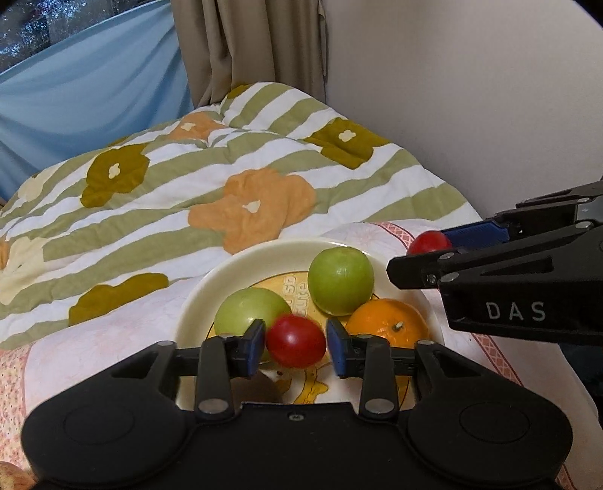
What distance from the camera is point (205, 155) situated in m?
0.656

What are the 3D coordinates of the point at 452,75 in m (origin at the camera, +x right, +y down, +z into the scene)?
(0.451, -0.543, 0.592)

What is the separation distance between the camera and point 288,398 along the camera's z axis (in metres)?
0.184

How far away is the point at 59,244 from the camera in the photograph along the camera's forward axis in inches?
20.37

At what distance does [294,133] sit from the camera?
32.21 inches

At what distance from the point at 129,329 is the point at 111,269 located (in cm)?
35.9

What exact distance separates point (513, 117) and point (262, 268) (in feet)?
2.447

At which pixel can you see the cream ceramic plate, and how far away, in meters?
[264, 256], 0.238 meters

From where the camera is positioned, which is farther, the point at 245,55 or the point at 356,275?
the point at 245,55

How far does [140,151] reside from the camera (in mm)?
672

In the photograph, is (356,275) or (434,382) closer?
(434,382)

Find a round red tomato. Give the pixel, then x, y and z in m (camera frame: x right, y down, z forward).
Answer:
(296, 341), at (-0.001, 0.039, 0.134)

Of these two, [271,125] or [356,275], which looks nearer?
[356,275]

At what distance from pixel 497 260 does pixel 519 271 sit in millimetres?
17

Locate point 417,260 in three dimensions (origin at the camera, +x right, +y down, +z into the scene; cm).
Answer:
(5.9, -0.1, 13.0)

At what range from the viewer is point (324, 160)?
66.7 cm

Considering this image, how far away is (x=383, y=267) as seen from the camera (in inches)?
8.76

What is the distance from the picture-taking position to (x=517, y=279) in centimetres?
6.4

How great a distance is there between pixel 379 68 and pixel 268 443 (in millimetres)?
1121
